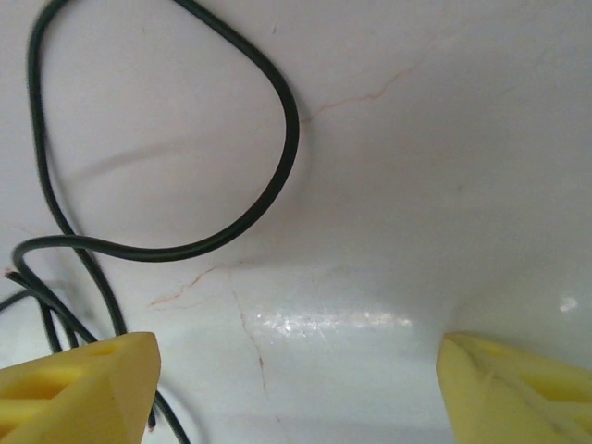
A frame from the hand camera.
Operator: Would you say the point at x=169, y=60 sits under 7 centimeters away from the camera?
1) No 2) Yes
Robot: 1)
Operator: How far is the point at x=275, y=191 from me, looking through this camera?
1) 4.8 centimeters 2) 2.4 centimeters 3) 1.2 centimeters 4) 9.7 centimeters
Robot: 4)
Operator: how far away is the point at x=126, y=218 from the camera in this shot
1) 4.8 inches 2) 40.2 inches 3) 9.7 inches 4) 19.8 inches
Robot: 1)
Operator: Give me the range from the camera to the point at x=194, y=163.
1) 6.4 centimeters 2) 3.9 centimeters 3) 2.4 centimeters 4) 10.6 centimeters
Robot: 4)
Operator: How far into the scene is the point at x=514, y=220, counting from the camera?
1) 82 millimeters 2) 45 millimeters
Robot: 1)
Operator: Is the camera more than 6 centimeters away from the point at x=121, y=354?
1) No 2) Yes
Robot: 2)
